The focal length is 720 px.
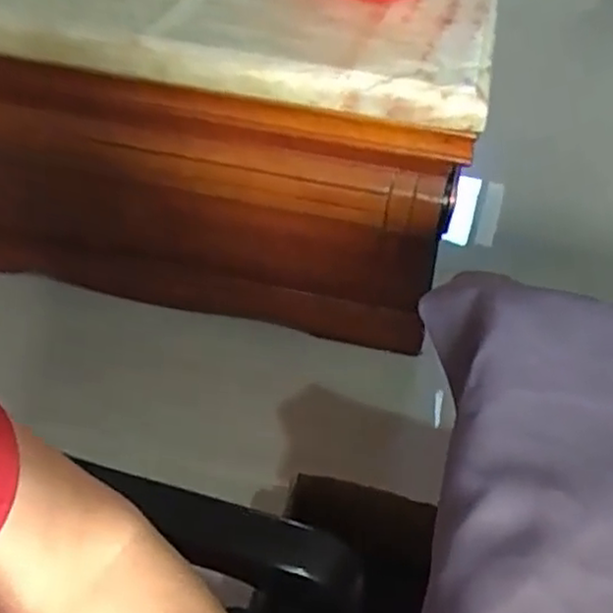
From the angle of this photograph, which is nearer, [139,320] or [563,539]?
[563,539]

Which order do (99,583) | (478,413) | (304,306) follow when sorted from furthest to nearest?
(304,306) > (478,413) > (99,583)

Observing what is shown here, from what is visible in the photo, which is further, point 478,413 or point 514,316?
point 514,316

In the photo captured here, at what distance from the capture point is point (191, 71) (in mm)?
901

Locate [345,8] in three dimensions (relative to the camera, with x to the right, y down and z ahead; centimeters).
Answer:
(5.6, -42.7, 101.0)

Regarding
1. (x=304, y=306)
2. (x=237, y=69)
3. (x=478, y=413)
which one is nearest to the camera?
(x=478, y=413)

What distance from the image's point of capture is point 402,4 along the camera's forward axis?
0.988 m

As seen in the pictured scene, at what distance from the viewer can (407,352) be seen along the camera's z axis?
4.005 ft

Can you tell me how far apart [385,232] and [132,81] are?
15.40 inches

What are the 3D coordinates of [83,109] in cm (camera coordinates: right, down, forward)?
(-30.4, -27.0, 98.8)

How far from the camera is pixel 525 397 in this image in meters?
0.469

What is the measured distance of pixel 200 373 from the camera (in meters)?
1.300

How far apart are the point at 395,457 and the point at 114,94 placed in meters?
0.691

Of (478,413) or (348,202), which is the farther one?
(348,202)

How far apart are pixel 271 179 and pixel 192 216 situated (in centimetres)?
16.8

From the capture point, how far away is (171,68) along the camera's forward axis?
0.906 m

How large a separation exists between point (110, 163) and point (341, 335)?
1.511 ft

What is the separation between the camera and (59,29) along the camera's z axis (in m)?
0.932

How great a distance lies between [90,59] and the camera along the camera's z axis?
911 millimetres

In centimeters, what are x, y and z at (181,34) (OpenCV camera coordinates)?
(-15.9, -34.8, 91.3)

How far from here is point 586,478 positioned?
41.9 cm

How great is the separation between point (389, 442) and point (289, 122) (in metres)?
0.541

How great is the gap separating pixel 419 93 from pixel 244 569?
60.4 centimetres
